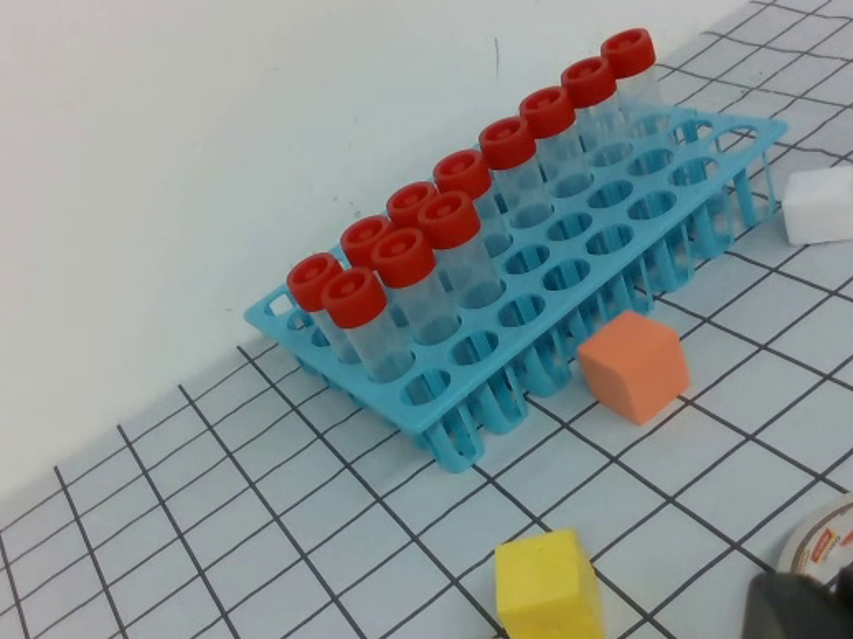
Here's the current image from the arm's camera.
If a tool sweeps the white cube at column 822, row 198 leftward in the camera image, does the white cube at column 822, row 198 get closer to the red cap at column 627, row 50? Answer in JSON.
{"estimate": "yes"}
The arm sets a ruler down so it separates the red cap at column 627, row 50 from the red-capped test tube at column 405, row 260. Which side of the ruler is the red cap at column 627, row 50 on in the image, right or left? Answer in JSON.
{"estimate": "right"}
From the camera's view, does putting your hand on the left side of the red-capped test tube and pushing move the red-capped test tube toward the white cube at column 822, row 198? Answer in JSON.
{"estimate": "yes"}
